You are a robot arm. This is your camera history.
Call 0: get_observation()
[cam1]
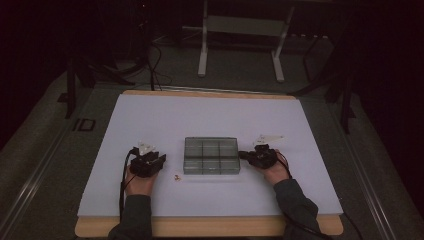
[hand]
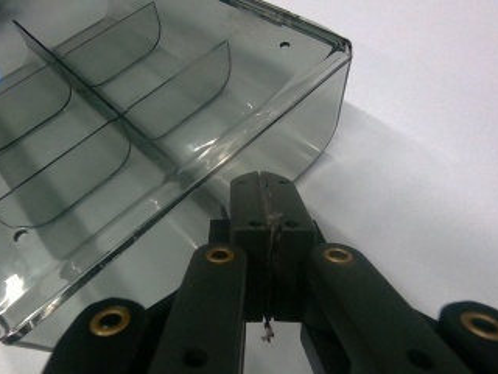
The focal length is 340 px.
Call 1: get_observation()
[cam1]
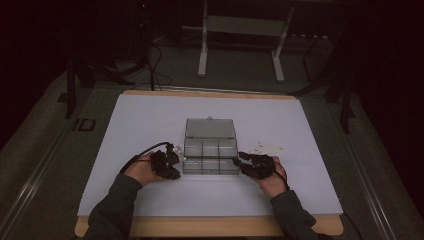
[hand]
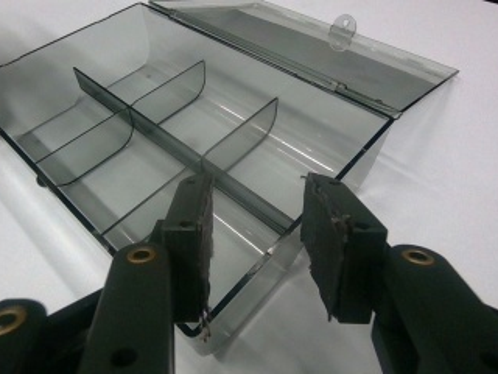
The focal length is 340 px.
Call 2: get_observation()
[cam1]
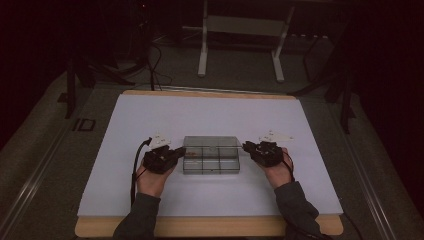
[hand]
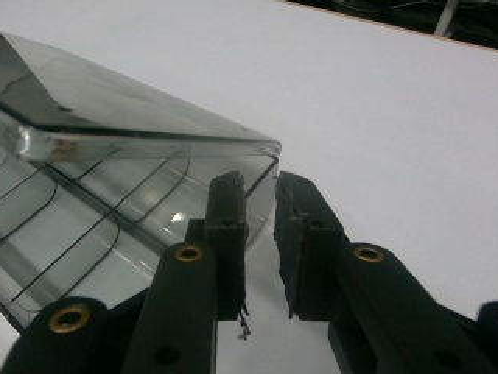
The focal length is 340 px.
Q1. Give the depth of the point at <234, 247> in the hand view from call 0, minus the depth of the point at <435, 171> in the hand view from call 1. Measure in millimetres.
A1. -118

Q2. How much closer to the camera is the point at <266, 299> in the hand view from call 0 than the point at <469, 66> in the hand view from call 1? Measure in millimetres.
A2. 175

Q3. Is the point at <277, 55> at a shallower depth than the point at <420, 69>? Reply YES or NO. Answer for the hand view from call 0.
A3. YES.

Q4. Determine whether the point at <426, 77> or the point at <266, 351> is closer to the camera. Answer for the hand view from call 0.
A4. point at <266, 351>

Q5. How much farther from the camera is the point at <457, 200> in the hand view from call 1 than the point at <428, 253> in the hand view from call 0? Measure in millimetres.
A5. 61

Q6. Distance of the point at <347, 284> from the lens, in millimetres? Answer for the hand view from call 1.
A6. 76

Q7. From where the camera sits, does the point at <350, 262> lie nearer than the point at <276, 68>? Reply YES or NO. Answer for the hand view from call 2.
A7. YES.

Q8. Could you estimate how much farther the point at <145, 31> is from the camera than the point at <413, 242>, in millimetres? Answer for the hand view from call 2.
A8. 159

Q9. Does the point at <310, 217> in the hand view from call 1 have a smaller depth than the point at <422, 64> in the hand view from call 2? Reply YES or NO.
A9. YES.

